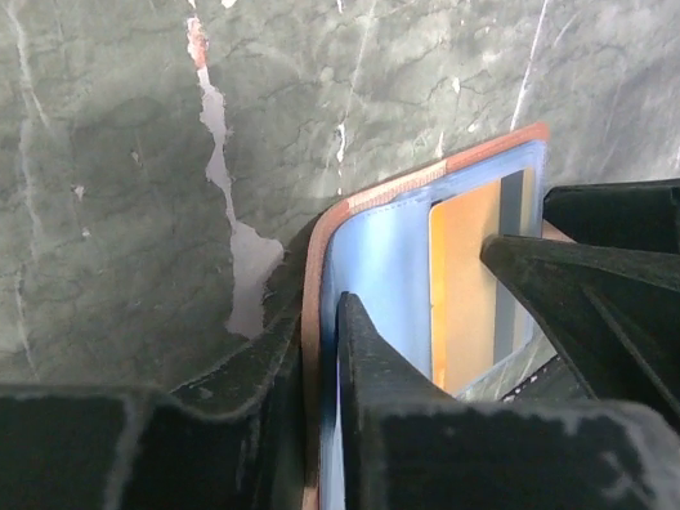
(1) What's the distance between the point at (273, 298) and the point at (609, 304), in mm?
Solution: That's roughly 102 millimeters.
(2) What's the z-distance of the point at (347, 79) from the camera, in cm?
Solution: Close to 13.4 centimeters.
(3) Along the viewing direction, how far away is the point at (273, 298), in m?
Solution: Around 0.145 meters.
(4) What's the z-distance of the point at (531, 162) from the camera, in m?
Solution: Its depth is about 0.193 meters.
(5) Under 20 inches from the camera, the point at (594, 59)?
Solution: yes
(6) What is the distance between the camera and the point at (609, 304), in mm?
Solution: The depth is 153 millimeters.
